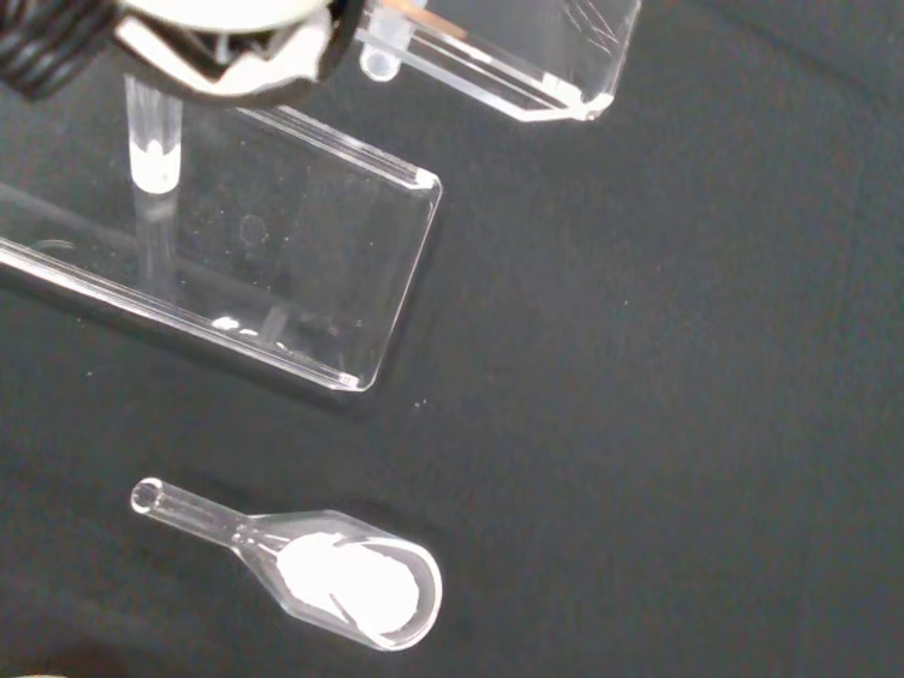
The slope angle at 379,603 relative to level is 20°.
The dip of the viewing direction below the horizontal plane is 65°.
